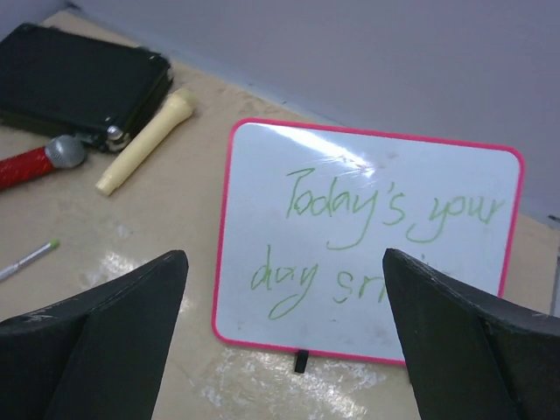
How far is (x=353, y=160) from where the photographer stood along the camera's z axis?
0.405m

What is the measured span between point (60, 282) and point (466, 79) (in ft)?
2.108

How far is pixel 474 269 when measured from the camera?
41.1 cm

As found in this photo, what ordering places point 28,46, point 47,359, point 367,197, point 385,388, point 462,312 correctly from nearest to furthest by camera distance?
point 47,359
point 462,312
point 367,197
point 385,388
point 28,46

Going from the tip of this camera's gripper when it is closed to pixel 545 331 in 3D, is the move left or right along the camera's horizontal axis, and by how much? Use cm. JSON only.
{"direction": "right", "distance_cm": 5.2}

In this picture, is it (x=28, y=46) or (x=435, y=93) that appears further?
(x=28, y=46)

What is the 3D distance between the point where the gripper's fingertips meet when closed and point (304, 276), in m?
0.277

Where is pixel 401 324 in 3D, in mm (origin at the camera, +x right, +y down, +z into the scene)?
(42, 40, 127)

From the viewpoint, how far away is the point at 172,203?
0.544 meters

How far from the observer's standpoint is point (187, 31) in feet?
2.215

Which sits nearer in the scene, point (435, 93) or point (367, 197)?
point (367, 197)

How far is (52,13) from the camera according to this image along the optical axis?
0.773 metres

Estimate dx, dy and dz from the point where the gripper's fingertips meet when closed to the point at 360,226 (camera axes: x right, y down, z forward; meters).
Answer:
(0.089, -0.005, 0.262)

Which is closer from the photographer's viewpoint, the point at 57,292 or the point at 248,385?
the point at 248,385

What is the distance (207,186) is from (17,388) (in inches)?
20.34

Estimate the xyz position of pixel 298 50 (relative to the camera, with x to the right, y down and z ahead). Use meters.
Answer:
(0.020, -0.284, 0.589)

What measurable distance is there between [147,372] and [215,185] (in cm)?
47.2

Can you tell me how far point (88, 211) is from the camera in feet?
1.728

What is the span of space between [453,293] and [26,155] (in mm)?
627

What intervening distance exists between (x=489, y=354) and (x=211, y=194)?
516 mm

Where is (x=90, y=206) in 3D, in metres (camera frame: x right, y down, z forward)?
(-0.306, -0.013, 0.531)

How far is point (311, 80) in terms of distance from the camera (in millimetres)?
626

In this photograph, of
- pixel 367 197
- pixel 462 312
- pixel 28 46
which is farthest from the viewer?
pixel 28 46

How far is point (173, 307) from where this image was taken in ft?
0.438

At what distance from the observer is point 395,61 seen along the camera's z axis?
0.523 meters

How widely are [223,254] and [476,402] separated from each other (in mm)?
364

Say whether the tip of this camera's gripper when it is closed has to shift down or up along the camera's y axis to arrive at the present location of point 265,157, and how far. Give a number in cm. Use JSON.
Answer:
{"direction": "up", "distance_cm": 8.6}
